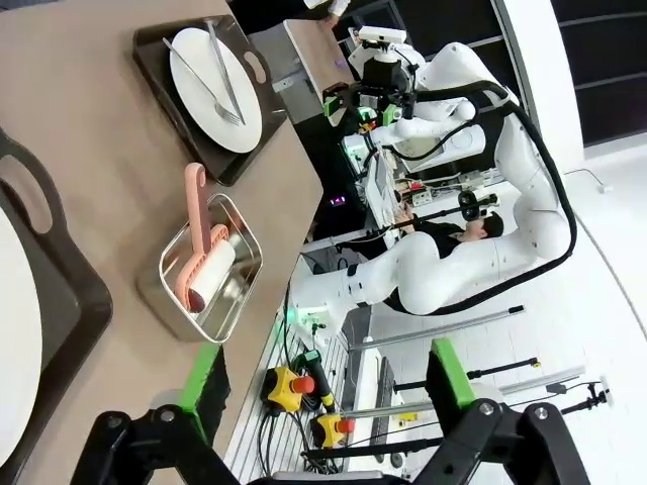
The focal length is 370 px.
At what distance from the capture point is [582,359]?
2252 millimetres

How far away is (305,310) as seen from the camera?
0.946m

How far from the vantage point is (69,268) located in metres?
0.284

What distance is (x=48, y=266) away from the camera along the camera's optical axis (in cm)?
27.1

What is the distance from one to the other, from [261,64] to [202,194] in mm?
615

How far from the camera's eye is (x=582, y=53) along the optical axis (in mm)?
3125

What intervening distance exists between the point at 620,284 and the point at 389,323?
7.372 feet

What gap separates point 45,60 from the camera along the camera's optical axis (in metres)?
0.292

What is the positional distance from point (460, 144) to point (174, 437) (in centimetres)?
452.2

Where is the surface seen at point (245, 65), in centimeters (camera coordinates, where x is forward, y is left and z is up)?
(74.9, 17.5, 41.4)

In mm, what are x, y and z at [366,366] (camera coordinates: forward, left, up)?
(1221, -151, -408)

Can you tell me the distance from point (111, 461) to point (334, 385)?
3.424 ft

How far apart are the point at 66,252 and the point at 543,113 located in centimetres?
472.3

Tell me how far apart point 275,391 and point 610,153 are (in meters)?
5.051

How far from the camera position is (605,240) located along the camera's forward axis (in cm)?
287.8

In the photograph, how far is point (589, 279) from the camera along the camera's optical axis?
2.716 m

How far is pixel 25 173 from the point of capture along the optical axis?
26.5 centimetres

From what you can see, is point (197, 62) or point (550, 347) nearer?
point (197, 62)

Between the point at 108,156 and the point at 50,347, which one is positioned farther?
the point at 108,156

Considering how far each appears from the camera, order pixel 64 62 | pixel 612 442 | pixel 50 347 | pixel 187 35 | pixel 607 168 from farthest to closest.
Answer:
pixel 607 168 → pixel 612 442 → pixel 187 35 → pixel 64 62 → pixel 50 347

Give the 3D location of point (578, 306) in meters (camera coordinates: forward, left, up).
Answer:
(2.602, -2.203, -0.503)

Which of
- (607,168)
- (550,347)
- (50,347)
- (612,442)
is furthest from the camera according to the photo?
(607,168)

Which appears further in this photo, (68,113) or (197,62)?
(197,62)
